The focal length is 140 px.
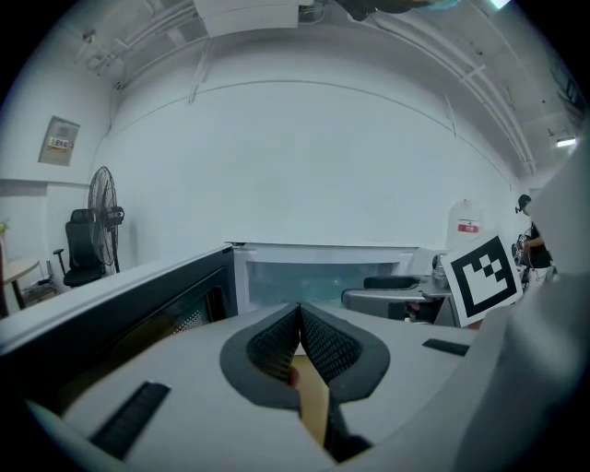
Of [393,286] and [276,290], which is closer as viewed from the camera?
[393,286]

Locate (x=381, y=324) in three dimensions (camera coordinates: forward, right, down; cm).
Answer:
(6.4, 4.9, 5.2)

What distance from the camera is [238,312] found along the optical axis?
0.643 feet

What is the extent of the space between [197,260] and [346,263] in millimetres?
199

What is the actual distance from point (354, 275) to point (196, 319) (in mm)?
389

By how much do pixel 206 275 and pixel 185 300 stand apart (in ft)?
0.11

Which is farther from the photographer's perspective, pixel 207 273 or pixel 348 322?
pixel 207 273

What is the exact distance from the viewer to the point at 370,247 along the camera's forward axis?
0.690 feet

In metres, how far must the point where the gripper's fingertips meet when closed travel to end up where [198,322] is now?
0.13

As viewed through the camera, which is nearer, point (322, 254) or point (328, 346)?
point (328, 346)

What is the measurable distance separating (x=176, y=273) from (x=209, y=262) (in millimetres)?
43

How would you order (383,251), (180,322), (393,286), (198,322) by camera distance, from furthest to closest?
(383,251), (393,286), (198,322), (180,322)

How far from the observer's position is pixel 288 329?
87mm

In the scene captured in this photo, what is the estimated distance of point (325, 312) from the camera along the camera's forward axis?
86mm

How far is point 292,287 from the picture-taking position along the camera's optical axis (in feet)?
1.46

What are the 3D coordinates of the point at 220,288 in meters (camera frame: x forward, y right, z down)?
(0.150, -0.091, 0.065)

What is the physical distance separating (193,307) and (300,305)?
0.11m

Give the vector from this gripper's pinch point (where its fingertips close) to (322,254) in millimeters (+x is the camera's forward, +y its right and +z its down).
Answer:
(97, 32, -22)

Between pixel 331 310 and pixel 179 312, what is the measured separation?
0.12m

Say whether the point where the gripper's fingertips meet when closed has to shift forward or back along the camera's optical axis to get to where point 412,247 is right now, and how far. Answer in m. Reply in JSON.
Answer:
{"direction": "forward", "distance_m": 0.110}

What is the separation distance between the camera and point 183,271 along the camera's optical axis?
9.2cm

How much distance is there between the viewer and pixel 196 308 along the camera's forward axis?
0.12 metres

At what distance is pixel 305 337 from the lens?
0.09m

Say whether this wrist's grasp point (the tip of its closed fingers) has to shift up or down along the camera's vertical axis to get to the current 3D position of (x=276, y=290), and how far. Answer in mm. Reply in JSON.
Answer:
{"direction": "down", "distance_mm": 129}

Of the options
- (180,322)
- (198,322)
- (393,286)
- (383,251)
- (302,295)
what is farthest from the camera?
(302,295)

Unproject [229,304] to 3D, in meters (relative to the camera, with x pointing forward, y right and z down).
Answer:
(0.170, -0.092, 0.098)

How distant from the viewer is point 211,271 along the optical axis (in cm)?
13.1
